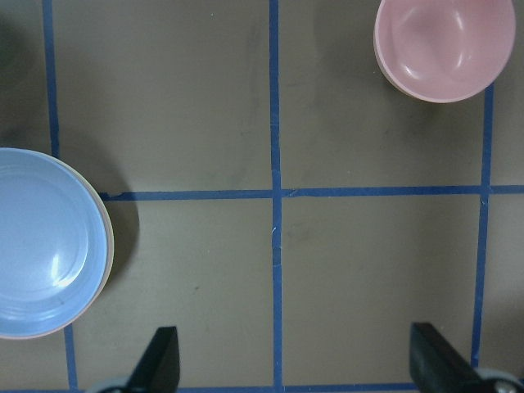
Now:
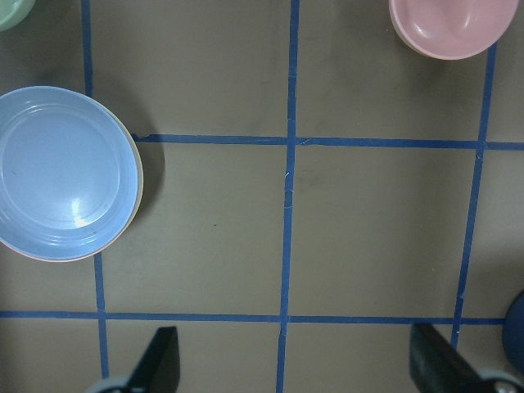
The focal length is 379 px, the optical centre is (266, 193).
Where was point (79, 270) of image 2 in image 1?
[47, 345]
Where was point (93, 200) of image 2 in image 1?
[60, 267]
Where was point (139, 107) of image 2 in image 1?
[110, 164]
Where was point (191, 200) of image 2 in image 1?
[169, 262]
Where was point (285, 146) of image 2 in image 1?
[270, 200]
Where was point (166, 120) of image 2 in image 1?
[139, 177]
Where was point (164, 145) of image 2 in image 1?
[138, 203]
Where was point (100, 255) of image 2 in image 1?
[70, 326]
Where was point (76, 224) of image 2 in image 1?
[42, 294]
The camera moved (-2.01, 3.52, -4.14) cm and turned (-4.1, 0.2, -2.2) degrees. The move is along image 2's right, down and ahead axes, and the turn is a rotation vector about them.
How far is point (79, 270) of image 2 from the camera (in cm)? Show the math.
Same point in image 1: (47, 345)
Lens distortion: small
Corrected for the turn = (47, 345) rotated by (4.1, -0.2, 2.2) degrees = (46, 306)
Parallax in y = 306 − 270 = 36 px
Pixels from centre = 306 − 193 = 113 px
Depth = (focal length × move down − pixels from centre × move ahead) / parallax = (379 × 3.52 − 113 × (-4.14)) / 36 = (1334.08 − (-467.82)) / 36 = 1801.9 / 36 = 50.1 cm
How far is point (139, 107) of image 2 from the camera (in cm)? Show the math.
Same point in image 1: (110, 164)
Lens distortion: small
Corrected for the turn = (110, 164) rotated by (4.1, -0.2, 2.2) degrees = (109, 130)
Parallax in x = 109 − 139 = -30 px
Pixels from centre = 109 − 266 = -157 px
Depth = (focal length × move right − pixels from centre × move ahead) / parallax = (379 × (-2.01) − (-157) × (-4.14)) / (-30) = (-761.79 − 649.98) / (-30) = -1411.77 / (-30) = 47.1 cm
